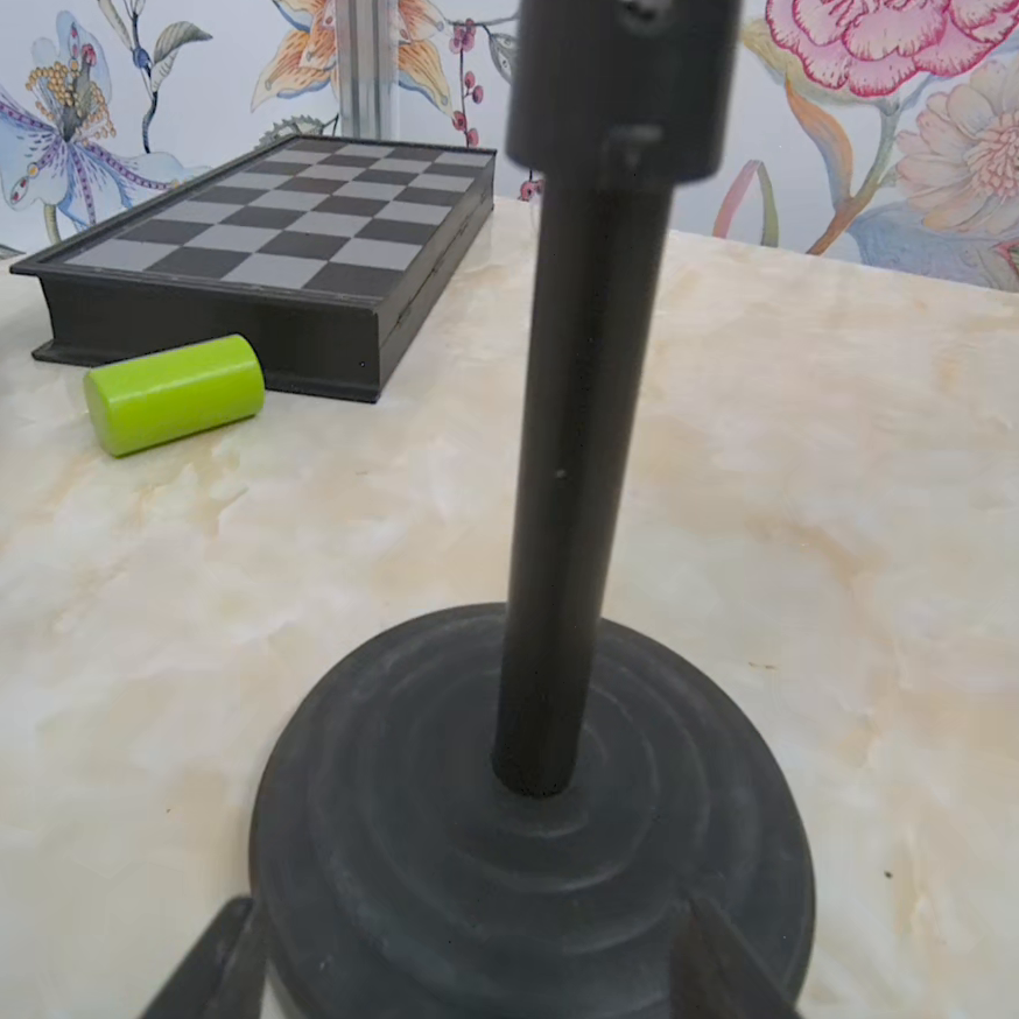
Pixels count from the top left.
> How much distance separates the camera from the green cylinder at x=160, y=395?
around 27.5 cm
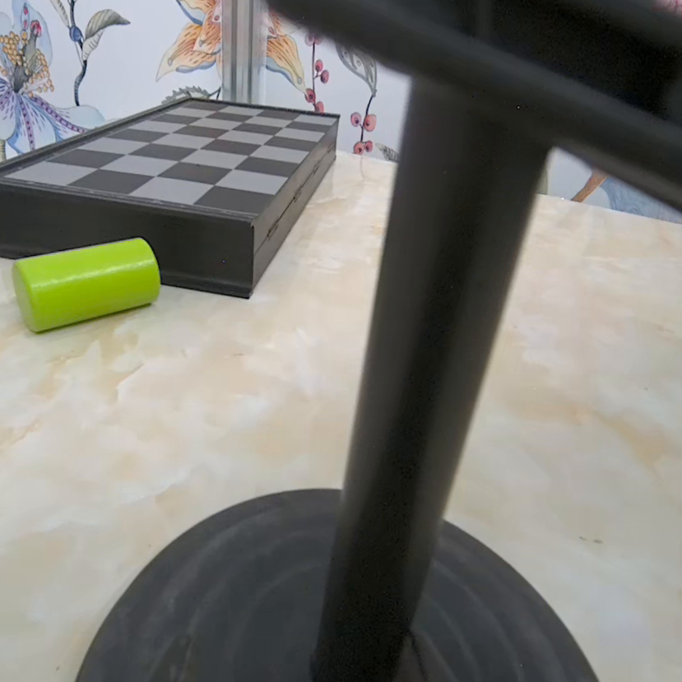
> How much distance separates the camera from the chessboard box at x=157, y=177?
around 31.4 cm
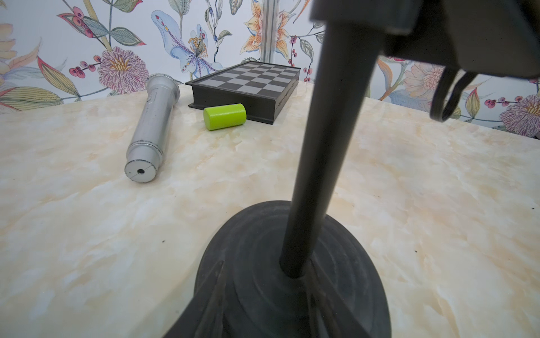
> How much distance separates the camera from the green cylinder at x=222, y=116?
around 26.8 cm
